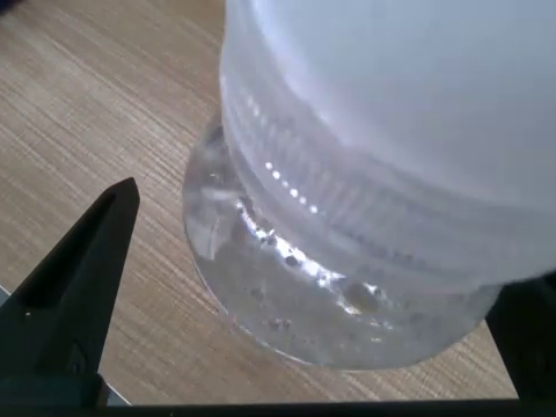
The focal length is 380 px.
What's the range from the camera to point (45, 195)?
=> 0.219 m.
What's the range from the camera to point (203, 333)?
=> 0.202 m.
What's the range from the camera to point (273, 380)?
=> 0.198 m.
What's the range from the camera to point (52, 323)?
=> 0.067 m.
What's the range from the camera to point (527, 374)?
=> 0.083 m.
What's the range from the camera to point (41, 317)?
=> 0.068 m.
